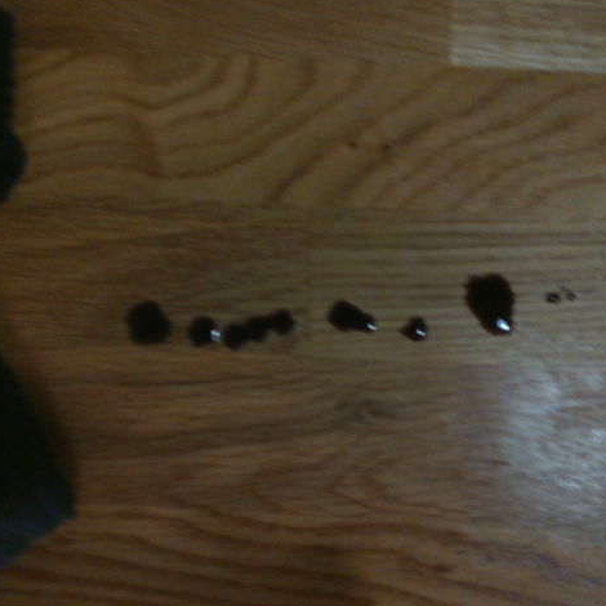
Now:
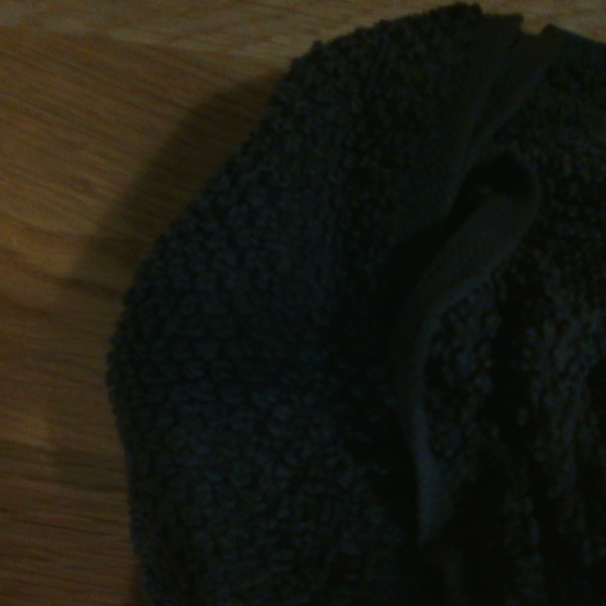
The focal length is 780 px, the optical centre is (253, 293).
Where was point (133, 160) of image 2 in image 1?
out of view
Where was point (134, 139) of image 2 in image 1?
out of view
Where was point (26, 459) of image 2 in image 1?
out of view
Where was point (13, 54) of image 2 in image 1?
out of view
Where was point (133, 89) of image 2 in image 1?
out of view
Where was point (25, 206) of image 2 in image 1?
out of view
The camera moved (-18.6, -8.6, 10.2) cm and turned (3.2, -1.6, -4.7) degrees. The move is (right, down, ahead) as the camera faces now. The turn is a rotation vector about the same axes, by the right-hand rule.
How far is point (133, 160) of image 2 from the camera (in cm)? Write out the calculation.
Match in image 1: out of view, so can't triangulate
Depth ≈ 19.5 cm
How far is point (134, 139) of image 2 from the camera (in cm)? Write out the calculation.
Match in image 1: out of view, so can't triangulate
Depth ≈ 19.6 cm
